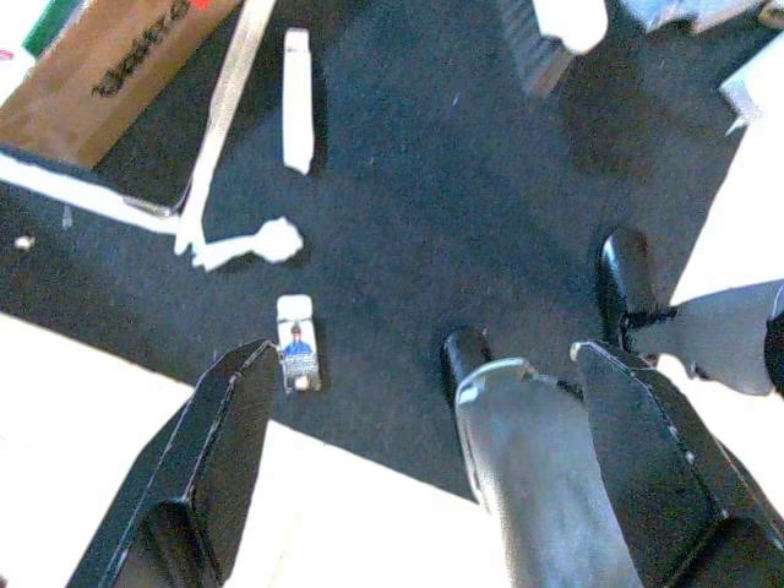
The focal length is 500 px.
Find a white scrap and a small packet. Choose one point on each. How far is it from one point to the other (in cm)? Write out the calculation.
White scrap: pixel (298, 85), depth ≈ 61.1 cm
Small packet: pixel (298, 349), depth ≈ 64.8 cm
Difference in the image plane ≈ 33.2 cm
Depth difference = 64.8 - 61.1 = 3.7 cm
Distance = √(difference in the image plane² + depth difference²) = √(33.2² + 3.7²) = 33.4 cm
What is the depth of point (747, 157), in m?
0.64
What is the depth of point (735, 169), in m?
0.64
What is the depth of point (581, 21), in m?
0.42
